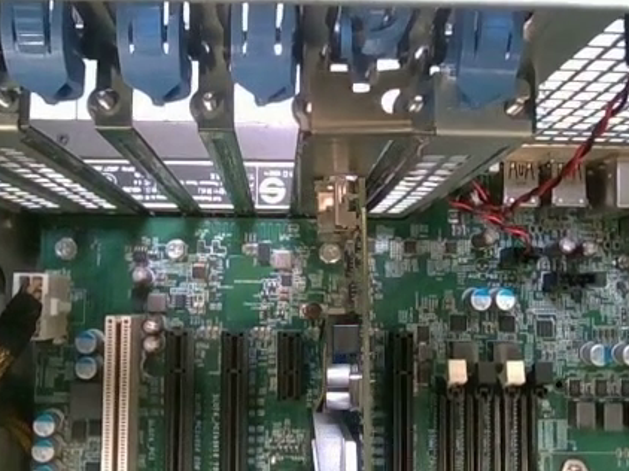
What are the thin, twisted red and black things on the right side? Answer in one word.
Wires

does the spot at pixel (146, 54) sit closer to the lens than the spot at pixel (476, 458) does
Answer yes or no.
Yes.

Length of the straight line joining the memory strips at (480, 415) and the spot at pixel (146, 54)? Measure in m.
It's about 0.178 m.

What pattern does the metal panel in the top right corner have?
A grid of small holes

Estimate the camera's range to the spot at pixel (46, 425). Measure in m.
Its depth is about 0.206 m.

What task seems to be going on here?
Someone or a robot seems to be working on the inside of a desktop computer.

